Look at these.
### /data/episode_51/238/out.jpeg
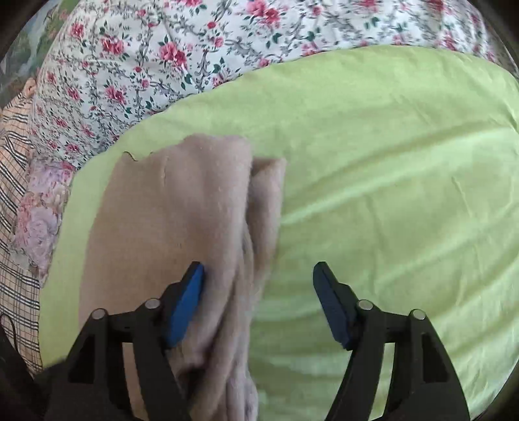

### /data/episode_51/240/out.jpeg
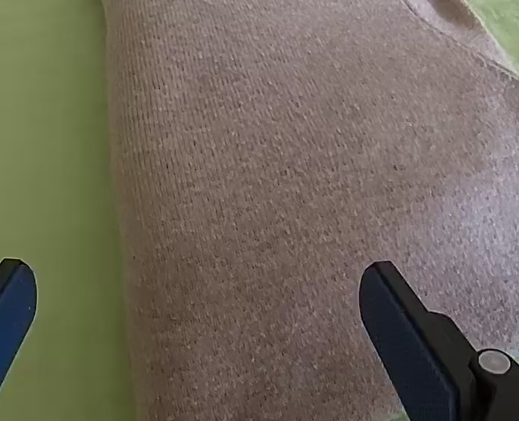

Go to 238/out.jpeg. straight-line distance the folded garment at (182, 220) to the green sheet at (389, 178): 6.3 inches
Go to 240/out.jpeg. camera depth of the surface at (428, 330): 3.6 inches
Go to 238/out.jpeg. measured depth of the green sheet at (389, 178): 5.1 inches
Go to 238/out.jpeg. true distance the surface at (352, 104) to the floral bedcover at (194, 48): 8.9 inches
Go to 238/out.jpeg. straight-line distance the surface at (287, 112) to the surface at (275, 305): 7.2 inches
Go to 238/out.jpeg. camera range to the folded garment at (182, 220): 5.4 inches
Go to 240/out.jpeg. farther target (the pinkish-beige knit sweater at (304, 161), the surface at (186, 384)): the pinkish-beige knit sweater at (304, 161)
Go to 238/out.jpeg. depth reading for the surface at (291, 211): 6.2 inches
